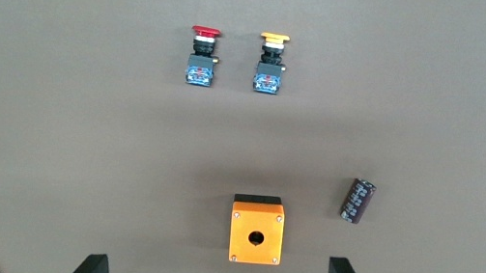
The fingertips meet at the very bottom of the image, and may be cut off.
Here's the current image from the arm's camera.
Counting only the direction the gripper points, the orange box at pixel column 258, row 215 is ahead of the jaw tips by 340mm.
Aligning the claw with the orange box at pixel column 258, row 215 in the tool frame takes 30mm right and 97mm down.
